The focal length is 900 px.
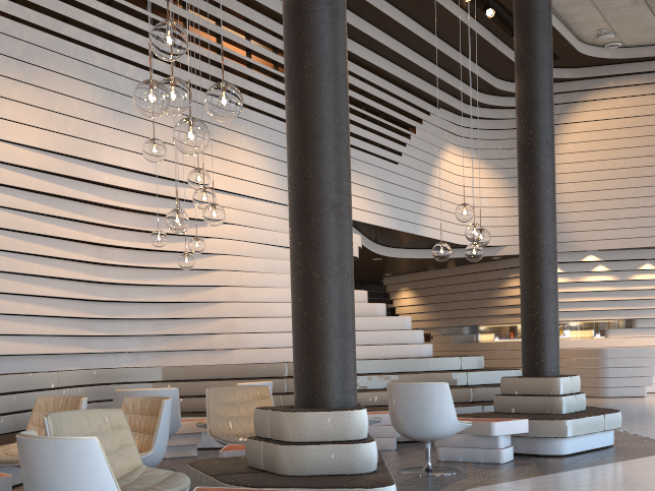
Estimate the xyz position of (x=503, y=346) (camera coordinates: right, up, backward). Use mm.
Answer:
(3632, -2069, -18406)

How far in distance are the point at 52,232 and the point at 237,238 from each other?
2.66 meters

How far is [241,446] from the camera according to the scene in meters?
6.33

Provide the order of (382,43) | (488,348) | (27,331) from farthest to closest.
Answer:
(488,348), (382,43), (27,331)

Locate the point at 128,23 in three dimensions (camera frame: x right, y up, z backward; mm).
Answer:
(-1973, 2172, -9240)

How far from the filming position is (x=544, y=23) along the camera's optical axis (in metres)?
9.29

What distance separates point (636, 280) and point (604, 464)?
407 inches

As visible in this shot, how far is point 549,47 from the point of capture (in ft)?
30.5

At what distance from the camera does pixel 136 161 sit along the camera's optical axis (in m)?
9.10

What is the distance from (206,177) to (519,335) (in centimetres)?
1299

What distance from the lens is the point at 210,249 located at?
33.3ft

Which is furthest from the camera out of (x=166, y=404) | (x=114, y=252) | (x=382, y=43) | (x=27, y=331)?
(x=382, y=43)

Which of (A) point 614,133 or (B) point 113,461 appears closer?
(B) point 113,461

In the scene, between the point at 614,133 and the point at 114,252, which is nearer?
the point at 114,252

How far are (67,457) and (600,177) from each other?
48.6 ft

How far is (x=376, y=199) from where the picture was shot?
13745mm

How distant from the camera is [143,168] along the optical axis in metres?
9.18

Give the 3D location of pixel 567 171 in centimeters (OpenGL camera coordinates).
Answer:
(439, 133, -1686)

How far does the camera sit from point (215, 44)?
10.5 metres

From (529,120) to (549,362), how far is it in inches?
95.0

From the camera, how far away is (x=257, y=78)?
11169 mm

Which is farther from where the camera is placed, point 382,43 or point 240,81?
point 382,43

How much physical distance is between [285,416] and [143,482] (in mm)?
854
